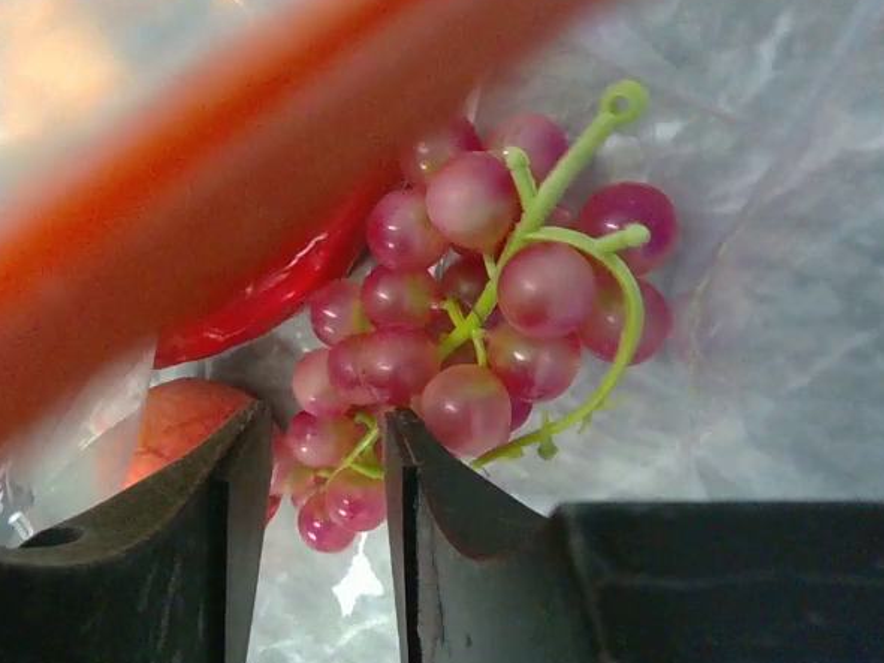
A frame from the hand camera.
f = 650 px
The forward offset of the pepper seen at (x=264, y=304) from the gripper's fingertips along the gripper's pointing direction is 1.9 inches.
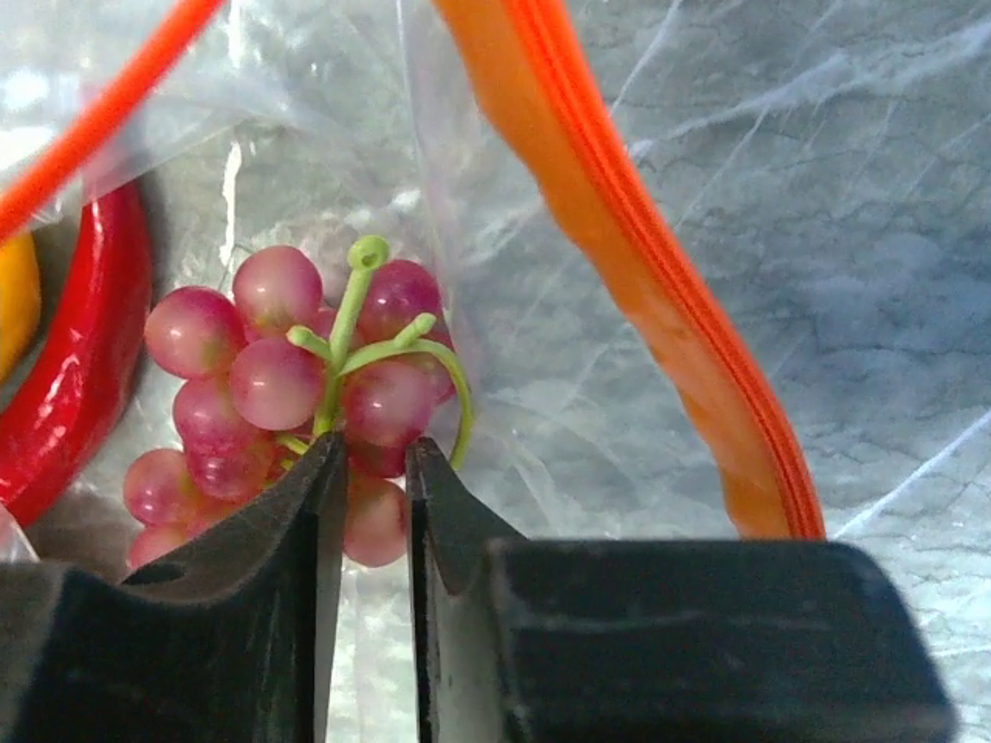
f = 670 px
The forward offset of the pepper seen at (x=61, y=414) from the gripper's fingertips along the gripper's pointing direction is 0.8 inches.
